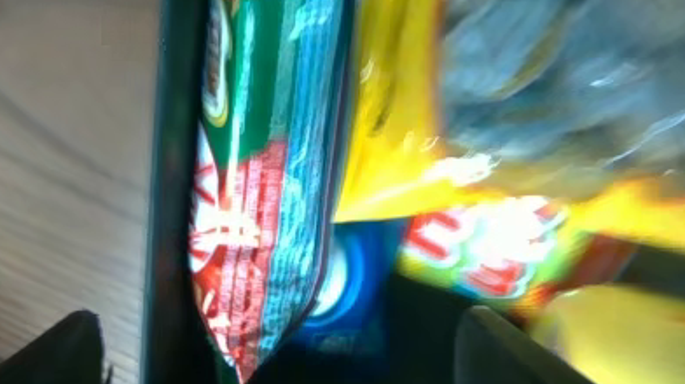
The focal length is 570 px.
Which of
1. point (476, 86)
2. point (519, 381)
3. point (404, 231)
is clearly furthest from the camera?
point (404, 231)

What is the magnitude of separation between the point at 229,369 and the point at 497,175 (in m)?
0.08

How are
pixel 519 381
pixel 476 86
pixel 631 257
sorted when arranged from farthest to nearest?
pixel 631 257 > pixel 476 86 > pixel 519 381

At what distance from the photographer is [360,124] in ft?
0.42

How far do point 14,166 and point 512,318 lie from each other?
0.20 m

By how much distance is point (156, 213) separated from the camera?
0.13 meters

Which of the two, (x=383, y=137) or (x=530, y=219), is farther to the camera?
(x=530, y=219)

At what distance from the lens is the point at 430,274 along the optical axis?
18.6cm

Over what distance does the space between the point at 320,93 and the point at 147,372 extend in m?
0.08

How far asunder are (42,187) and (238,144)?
0.452 ft

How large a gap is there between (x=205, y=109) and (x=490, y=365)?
0.08 meters

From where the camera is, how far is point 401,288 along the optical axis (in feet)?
0.63

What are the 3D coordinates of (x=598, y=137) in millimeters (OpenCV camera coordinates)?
(55, -12, 130)

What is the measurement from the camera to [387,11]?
4.73 inches

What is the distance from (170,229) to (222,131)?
1.10 inches

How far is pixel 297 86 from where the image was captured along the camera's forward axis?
12.3 cm

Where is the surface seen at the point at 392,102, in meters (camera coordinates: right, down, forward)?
(0.011, -0.020, 0.125)

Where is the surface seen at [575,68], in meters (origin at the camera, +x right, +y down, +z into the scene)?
(0.049, -0.026, 0.125)

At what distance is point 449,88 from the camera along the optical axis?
123 mm

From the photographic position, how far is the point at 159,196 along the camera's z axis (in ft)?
0.41

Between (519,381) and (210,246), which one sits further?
(210,246)

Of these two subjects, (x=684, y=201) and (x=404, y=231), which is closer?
(x=684, y=201)

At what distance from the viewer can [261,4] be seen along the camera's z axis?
0.12 m
